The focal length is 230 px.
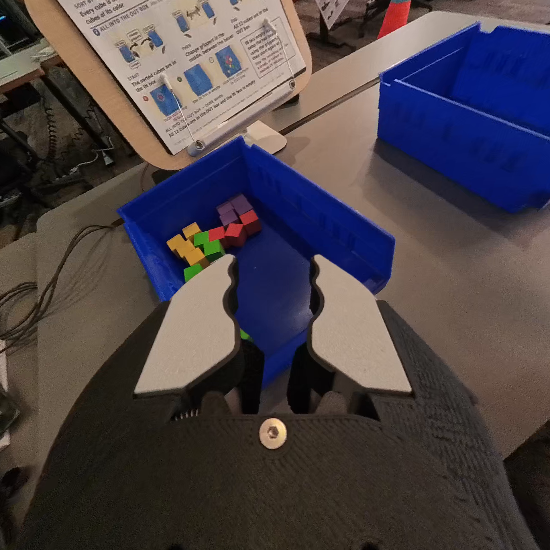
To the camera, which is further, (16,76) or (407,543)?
(16,76)

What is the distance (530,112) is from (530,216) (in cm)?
21.7

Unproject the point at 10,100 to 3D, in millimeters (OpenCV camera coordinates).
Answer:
(-1692, -1116, 1477)

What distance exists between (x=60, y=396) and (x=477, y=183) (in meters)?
0.650

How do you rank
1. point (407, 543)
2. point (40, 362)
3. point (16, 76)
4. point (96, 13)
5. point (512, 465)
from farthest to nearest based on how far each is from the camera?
1. point (16, 76)
2. point (40, 362)
3. point (96, 13)
4. point (512, 465)
5. point (407, 543)

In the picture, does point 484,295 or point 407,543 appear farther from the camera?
point 484,295

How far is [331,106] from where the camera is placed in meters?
0.532

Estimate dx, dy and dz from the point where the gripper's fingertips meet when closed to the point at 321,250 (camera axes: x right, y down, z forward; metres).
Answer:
(0.069, -0.026, 0.193)

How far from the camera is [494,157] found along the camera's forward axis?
29.4cm

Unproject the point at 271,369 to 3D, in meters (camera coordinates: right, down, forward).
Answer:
(-0.003, 0.094, 0.230)

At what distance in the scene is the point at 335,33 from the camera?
8.238 ft

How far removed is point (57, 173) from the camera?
2.006m

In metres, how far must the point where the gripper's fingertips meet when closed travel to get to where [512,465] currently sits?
0.324

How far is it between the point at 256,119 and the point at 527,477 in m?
0.558

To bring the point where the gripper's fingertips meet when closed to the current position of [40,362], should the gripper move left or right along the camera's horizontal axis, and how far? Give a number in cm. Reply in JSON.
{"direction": "left", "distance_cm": 34.7}

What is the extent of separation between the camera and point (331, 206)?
266mm

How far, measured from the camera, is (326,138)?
0.477 m

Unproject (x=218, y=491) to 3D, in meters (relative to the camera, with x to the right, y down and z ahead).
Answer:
(-0.010, 0.039, 0.042)

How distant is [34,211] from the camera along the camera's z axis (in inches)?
73.20

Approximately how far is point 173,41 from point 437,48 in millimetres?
420

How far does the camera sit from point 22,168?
1.400 meters

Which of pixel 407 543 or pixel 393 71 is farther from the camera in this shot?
pixel 393 71

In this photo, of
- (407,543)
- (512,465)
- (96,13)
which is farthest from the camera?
(96,13)

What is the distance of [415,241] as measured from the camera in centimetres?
32.6

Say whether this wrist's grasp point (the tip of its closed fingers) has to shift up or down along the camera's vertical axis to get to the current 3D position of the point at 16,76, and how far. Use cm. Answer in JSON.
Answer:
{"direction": "up", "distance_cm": 118.7}

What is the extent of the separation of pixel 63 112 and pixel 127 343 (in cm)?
411.7

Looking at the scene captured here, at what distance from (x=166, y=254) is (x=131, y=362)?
0.322 metres
